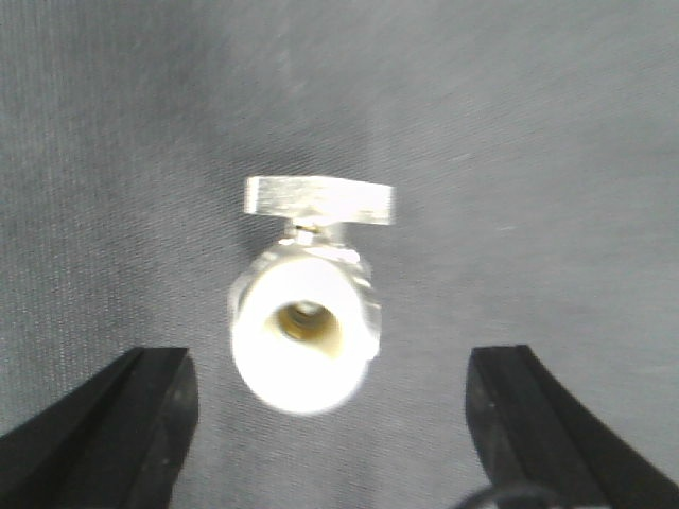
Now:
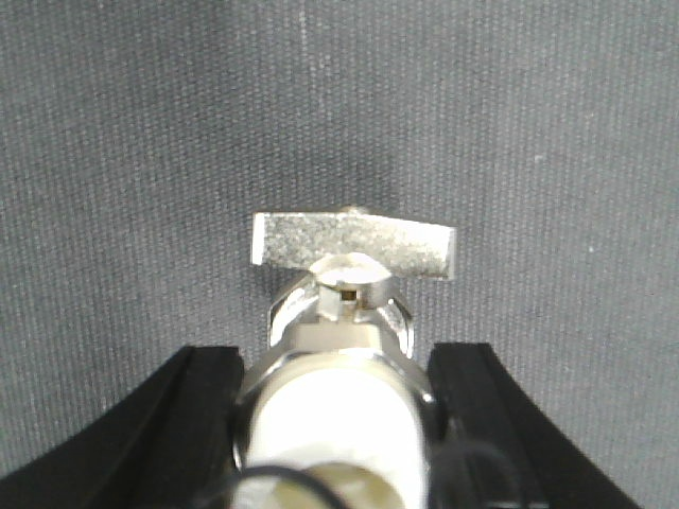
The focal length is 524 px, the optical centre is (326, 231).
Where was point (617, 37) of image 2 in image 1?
[509, 71]
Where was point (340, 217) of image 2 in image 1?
[311, 180]
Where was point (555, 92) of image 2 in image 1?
[468, 110]
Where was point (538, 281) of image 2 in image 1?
[465, 254]
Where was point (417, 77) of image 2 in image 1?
[368, 99]
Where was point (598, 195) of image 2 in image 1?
[505, 186]
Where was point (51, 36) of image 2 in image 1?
[95, 66]
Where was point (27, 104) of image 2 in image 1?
[72, 116]
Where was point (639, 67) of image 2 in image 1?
[526, 92]
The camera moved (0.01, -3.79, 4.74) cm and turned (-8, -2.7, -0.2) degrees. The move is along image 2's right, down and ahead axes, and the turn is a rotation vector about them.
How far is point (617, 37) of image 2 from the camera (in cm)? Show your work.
In image 1: (509, 71)
Lens distortion: small
Corrected for the turn = (509, 71) rotated by (8, 2.7, 0.2) degrees = (549, -16)
Disparity in x = 549 - 617 = -68 px
Pixels from centre = 549 - 326 = 223 px
Depth = (focal length * move right - pixels from centre * move ahead) / disparity = (524 * 0.01 - 223 * 4.74) / (-68) = (5.24 - 1057.02) / (-68) = -1051.78 / (-68) = 15.5 cm
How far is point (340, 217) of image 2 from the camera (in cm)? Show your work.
In image 1: (311, 180)
Lens distortion: small
Corrected for the turn = (311, 180) rotated by (8, 2.7, 0.2) degrees = (336, 105)
Disparity in y = 105 - 217 = -112 px
Pixels from centre = 105 - 231 = -126 px
Depth = (focal length * move down - pixels from centre * move ahead) / disparity = (524 * (-3.79) - (-126) * 4.74) / (-112) = (-1985.96 - (-597.24)) / (-112) = -1388.72 / (-112) = 12.4 cm
